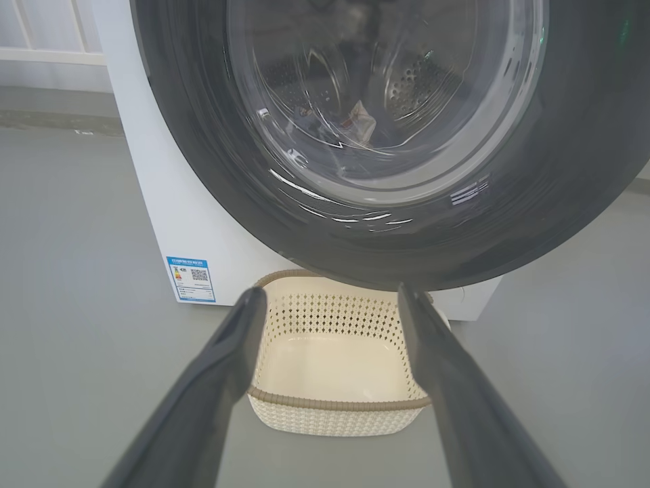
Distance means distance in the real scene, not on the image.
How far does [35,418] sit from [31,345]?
0.136 meters

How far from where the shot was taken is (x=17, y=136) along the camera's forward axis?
3.039ft

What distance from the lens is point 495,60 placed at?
0.354 metres

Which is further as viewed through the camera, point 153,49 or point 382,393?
point 382,393

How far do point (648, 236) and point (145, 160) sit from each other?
1.380m

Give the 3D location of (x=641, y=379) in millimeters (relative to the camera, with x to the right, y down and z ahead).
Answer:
(582, 250, 557)

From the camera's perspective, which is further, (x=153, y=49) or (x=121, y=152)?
(x=121, y=152)

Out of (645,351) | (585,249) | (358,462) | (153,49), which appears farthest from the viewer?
(585,249)

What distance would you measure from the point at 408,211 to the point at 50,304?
0.644m

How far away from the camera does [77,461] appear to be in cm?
41.7

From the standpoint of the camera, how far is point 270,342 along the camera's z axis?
55.7cm

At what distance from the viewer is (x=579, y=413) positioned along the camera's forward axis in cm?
50.2

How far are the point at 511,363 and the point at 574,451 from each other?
0.495ft

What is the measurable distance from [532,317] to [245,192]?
62.5cm

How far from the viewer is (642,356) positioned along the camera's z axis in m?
0.598

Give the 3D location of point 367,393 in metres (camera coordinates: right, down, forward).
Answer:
(0.066, 0.234, 0.513)

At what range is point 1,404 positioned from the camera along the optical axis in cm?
46.2

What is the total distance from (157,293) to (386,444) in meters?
0.482

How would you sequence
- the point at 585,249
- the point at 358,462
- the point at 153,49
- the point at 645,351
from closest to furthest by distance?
the point at 153,49 < the point at 358,462 < the point at 645,351 < the point at 585,249

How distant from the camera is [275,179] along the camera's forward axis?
403 mm

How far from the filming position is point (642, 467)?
43.8cm

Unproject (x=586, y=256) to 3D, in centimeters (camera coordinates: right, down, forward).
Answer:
(71.4, 3.5, 85.0)

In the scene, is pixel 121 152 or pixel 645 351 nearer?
pixel 645 351
